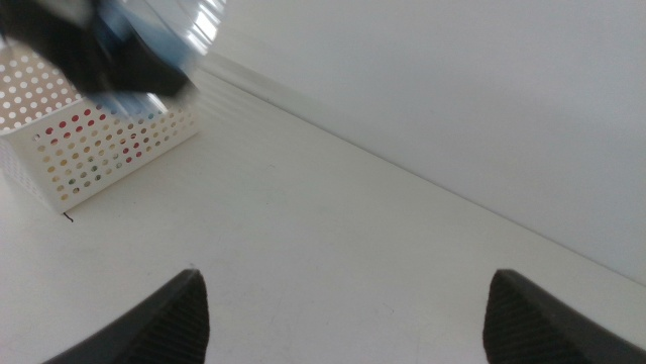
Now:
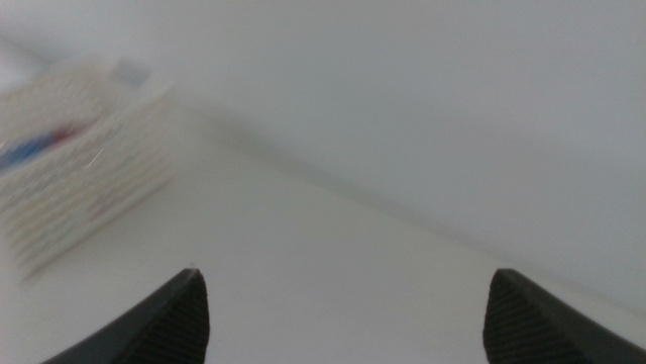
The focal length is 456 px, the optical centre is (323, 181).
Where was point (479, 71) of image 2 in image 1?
[558, 31]
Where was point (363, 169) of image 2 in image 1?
[414, 125]
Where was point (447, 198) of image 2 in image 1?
[500, 163]
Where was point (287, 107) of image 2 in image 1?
[340, 54]
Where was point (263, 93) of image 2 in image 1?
[317, 38]
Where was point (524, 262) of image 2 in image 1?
[573, 234]
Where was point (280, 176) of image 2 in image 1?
[326, 125]
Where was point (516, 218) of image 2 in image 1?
[572, 190]
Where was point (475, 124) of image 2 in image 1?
[544, 88]
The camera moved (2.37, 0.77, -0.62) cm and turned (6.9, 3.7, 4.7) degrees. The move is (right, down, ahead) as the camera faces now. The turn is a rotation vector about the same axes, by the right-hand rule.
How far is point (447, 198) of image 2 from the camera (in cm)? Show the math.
In image 1: (500, 163)
Lens distortion: small
With the camera's turn undone = (500, 163) rotated by (-6.9, -3.7, -4.7) degrees = (467, 205)
Shift in x = 467 - 447 = 20 px
Pixels from centre = 467 - 323 = 144 px
Depth = (focal length × move right - pixels from centre × move ahead) / shift = (456 × 2.37 - 144 × (-0.62)) / 20 = (1080.72 - (-89.28)) / 20 = 1170 / 20 = 58.5 cm
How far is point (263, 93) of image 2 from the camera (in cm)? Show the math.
In image 1: (317, 38)
Lens distortion: small
With the camera's turn undone = (317, 38) rotated by (-6.9, -3.7, -4.7) degrees = (279, 98)
Shift in x = 279 - 263 = 16 px
Pixels from centre = 279 - 323 = -44 px
Depth = (focal length × move right - pixels from centre × move ahead) / shift = (456 × 2.37 - (-44) × (-0.62)) / 16 = (1080.72 - 27.28) / 16 = 1053.44 / 16 = 65.8 cm
